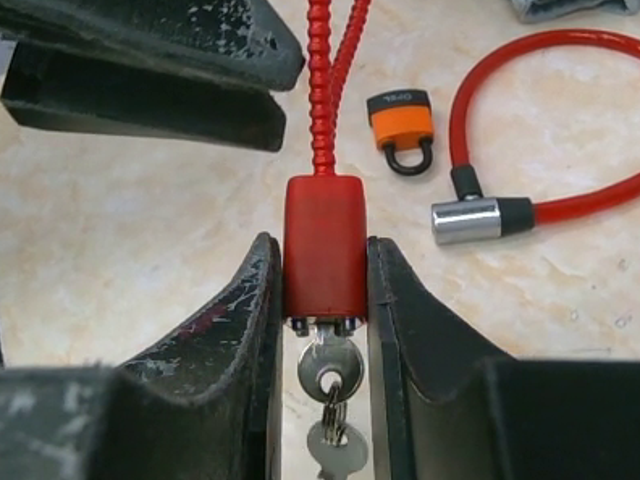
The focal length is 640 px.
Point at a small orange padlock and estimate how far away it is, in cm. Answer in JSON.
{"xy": [398, 112], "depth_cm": 45.3}
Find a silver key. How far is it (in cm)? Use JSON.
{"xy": [345, 459], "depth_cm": 14.4}
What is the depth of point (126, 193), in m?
0.460
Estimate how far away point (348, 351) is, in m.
0.133
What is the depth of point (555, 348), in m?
0.334
